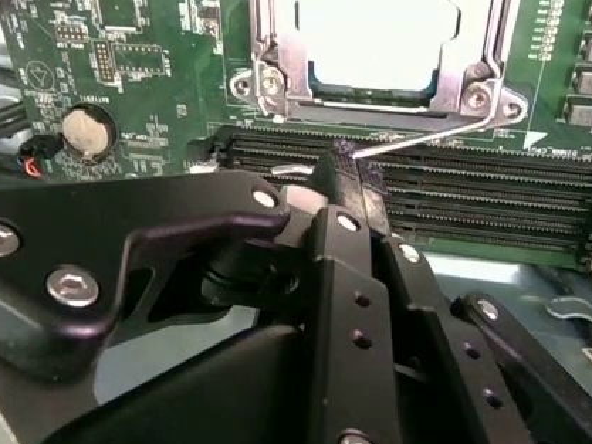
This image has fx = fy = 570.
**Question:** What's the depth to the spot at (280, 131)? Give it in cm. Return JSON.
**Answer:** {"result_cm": 21.0}

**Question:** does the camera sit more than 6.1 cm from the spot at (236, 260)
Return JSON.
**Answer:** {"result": true}

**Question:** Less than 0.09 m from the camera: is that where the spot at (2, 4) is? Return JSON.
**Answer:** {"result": false}

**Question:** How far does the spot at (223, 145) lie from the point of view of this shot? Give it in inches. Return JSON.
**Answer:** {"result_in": 8.1}

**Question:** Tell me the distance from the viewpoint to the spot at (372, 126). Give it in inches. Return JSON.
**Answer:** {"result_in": 7.8}

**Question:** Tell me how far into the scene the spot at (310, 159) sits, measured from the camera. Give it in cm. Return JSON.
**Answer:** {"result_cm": 21.2}

